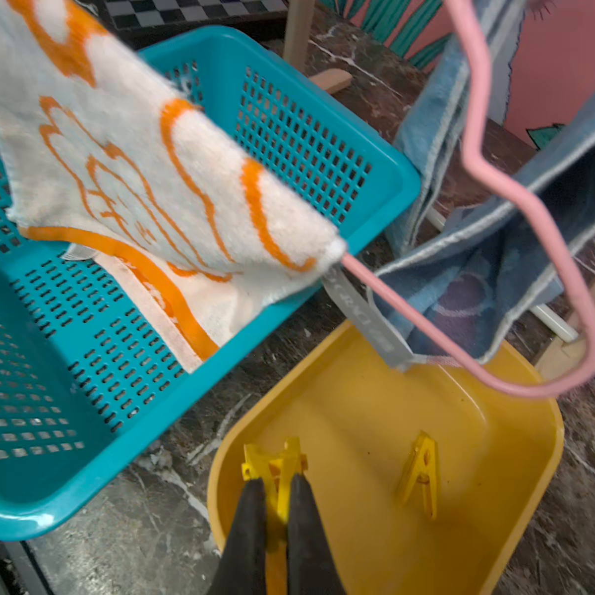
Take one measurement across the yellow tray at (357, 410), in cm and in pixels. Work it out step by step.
True span ≈ 18.7 cm
Edges: (241, 419), (526, 525)
Apparent span = √((526 − 241)² + (525 − 419)²) = 304 px
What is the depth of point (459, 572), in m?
0.212
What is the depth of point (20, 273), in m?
0.306
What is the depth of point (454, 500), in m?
0.261
